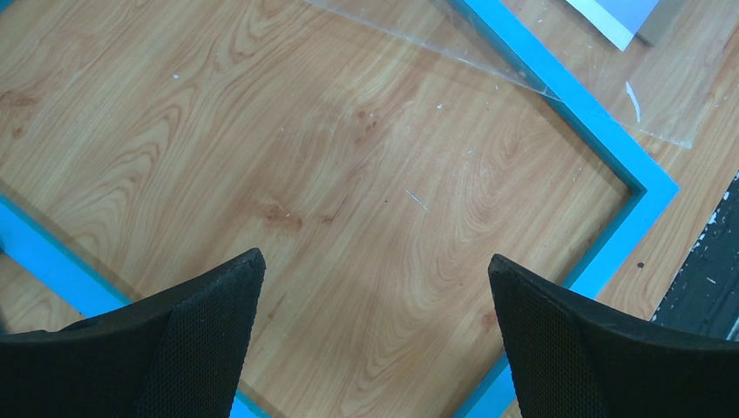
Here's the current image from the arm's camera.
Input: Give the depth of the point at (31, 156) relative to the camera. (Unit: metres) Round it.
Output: It's 0.24 m away.
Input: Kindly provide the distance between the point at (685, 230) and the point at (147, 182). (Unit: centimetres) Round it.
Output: Around 41 cm, point to point.
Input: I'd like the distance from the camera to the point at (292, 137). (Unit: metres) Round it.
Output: 0.26 m, roughly.
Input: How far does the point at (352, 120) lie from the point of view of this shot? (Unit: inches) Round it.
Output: Approximately 11 in.
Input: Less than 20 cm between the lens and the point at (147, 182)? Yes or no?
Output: no
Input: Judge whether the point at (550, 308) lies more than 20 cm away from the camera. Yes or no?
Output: no
